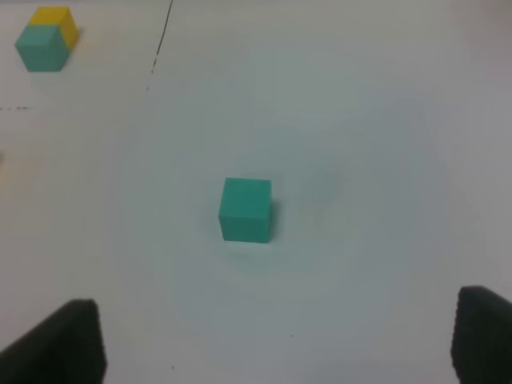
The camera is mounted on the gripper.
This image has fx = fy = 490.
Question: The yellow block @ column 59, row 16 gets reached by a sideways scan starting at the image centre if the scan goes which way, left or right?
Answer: left

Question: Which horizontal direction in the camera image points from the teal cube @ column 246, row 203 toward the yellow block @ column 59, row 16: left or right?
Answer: left

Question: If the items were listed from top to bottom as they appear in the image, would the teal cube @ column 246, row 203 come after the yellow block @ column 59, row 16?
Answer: yes

